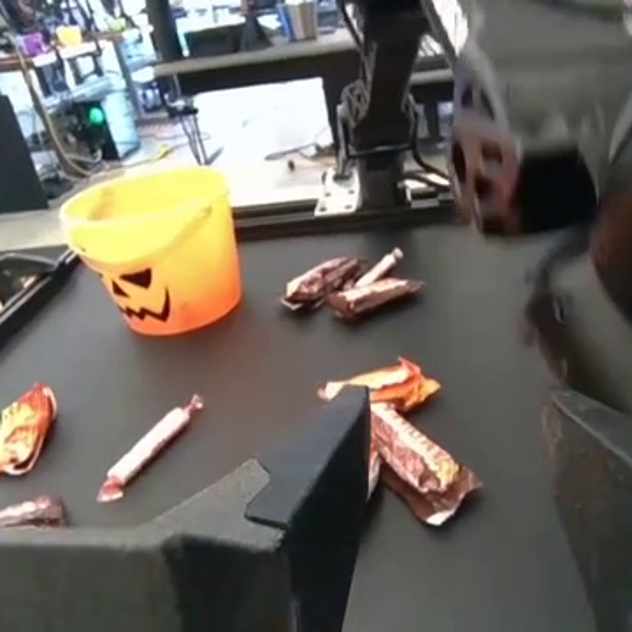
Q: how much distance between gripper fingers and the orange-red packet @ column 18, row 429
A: About 396 mm from the orange-red packet @ column 18, row 429.
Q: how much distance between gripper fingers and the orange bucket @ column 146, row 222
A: About 411 mm from the orange bucket @ column 146, row 222.
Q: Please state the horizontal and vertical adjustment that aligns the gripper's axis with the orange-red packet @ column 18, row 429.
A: Move 276 mm left and 147 mm down.
